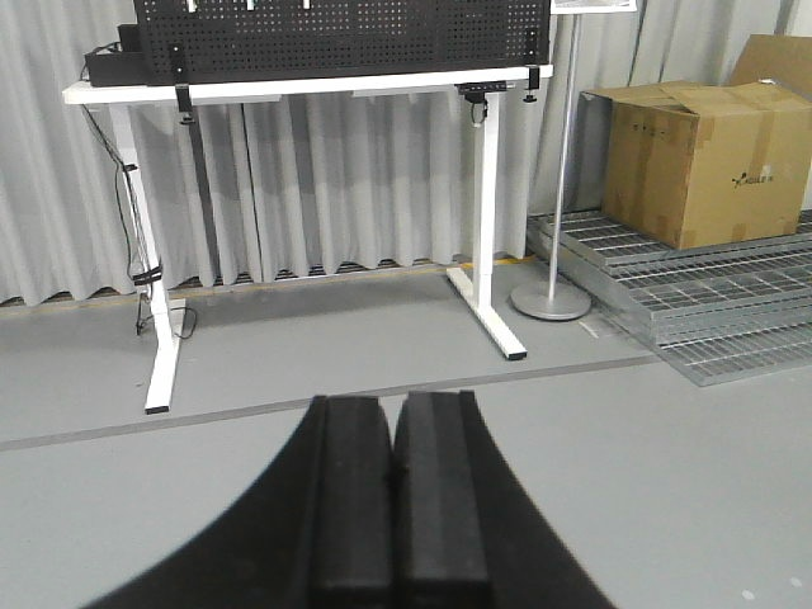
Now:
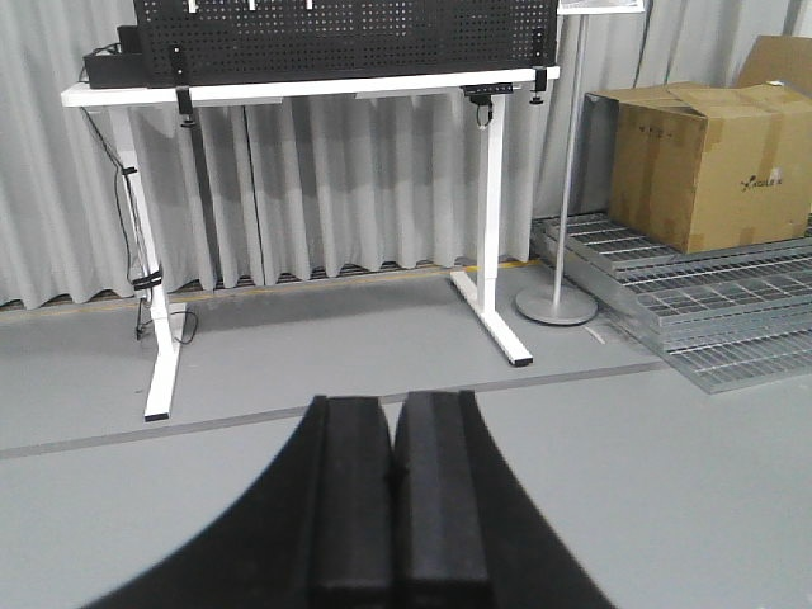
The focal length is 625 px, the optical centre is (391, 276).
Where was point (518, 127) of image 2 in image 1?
[513, 125]
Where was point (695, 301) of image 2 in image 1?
[687, 296]
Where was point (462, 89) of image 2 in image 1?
[457, 87]
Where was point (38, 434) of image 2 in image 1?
[40, 427]
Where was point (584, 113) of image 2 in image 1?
[578, 111]
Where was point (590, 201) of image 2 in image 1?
[585, 198]
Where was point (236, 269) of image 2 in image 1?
[235, 266]
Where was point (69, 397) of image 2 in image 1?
[70, 391]
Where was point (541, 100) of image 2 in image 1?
[534, 98]
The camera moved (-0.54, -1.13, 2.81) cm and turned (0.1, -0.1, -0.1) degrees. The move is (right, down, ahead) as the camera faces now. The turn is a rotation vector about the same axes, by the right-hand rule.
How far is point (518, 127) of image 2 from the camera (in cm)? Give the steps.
In image 1: (513, 125)
Lens distortion: small
With the camera's turn undone = (513, 125) rotated by (-0.1, 0.1, 0.1) degrees = (514, 126)
Parallax in x = 514 - 518 = -4 px, too small to triangulate
Estimated depth ≈ 236.9 cm
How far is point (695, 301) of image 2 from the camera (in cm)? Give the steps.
In image 1: (687, 296)
Lens distortion: small
With the camera's turn undone = (687, 296) rotated by (-0.1, 0.1, 0.1) degrees = (688, 298)
Parallax in x = 688 - 695 = -7 px, too small to triangulate
Estimated depth ≈ 196.3 cm
